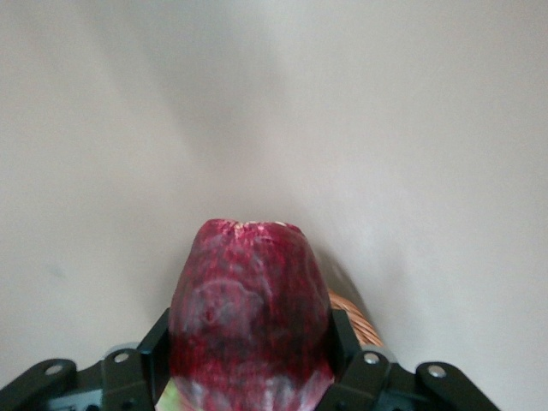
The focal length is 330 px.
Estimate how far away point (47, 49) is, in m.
0.306
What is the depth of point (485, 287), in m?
0.359
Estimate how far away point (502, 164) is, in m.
0.321
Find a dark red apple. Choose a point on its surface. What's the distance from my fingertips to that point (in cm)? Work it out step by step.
Where the fingertips would meet: at (255, 334), depth ≈ 16.4 cm
Dark red apple: at (250, 312), depth ≈ 11.3 cm
Ahead = object depth − fingertip depth = 11.3 − 16.4 = -5.1 cm
Right of the fingertips ≈ 0.1 cm
Down from the fingertips ≈ -2.7 cm
Distance = √(ahead² + right² + down²) = √((-5.1)² + 0.1² + (-2.7)²) = 5.8 cm
